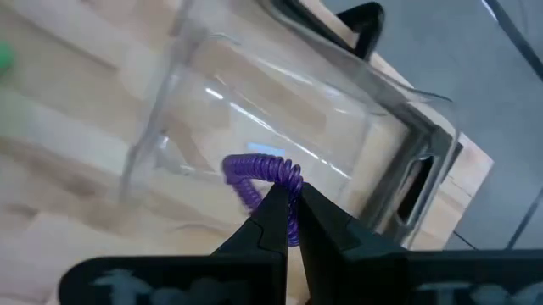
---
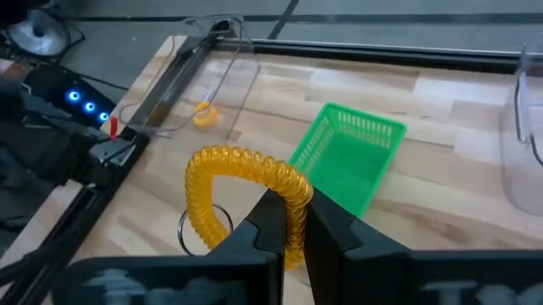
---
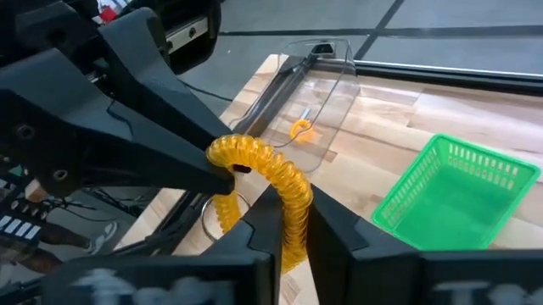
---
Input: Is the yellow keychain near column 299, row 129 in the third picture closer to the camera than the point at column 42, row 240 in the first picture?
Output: No.
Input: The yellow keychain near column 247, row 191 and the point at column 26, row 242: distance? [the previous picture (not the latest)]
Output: 49.3 cm.
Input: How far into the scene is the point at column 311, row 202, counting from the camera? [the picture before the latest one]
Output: 8.7 cm.
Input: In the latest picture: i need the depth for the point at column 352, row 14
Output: 229.2 cm.
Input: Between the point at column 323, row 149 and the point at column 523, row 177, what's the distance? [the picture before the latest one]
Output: 23.3 cm.
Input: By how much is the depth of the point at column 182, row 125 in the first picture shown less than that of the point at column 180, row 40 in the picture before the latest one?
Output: 45.1 cm.
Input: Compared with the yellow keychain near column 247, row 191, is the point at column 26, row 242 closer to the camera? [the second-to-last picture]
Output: No.
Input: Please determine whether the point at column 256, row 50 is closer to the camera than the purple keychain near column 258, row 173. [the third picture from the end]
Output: No.
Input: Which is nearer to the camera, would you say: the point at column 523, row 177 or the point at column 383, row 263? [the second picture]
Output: The point at column 383, row 263.
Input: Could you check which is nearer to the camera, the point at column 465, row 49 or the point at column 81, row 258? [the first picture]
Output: The point at column 81, row 258.
